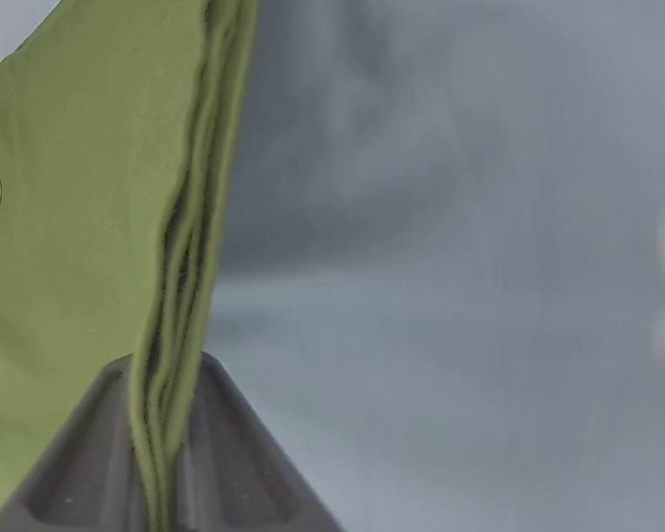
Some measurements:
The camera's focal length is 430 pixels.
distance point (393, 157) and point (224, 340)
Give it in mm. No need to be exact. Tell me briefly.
Around 95 mm, point to point.
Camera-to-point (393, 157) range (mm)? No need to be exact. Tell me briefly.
Its depth is about 130 mm.
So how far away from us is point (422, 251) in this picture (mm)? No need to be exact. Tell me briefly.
I'd estimate 130 mm.
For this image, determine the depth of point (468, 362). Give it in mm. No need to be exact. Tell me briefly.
Around 127 mm.
